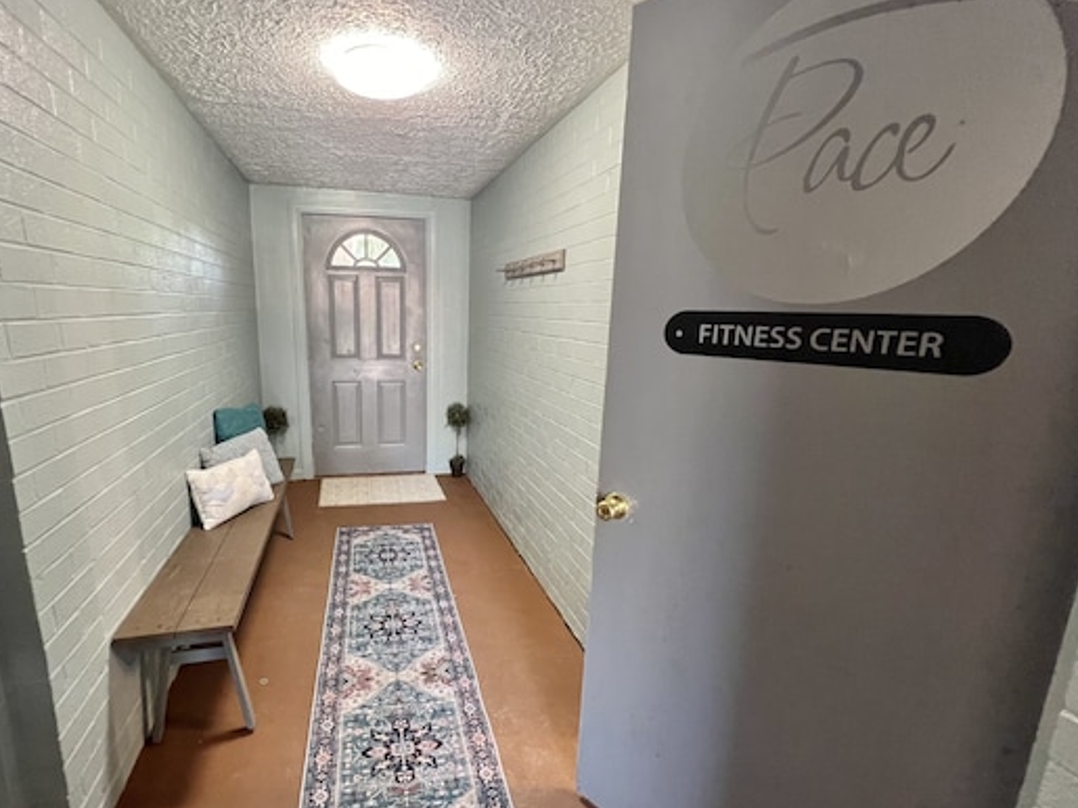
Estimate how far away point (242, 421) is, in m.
2.73
